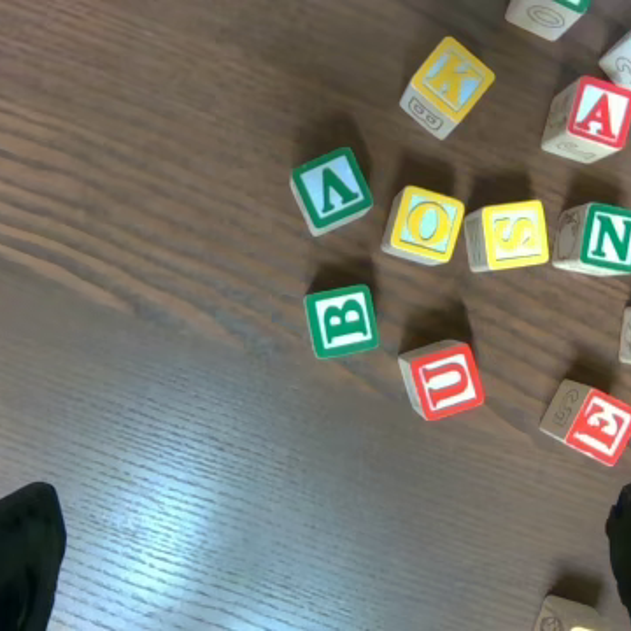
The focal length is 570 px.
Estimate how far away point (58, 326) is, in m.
0.285
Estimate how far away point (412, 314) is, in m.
0.297
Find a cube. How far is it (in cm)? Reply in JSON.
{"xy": [451, 81], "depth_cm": 26.4}
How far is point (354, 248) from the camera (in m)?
0.294
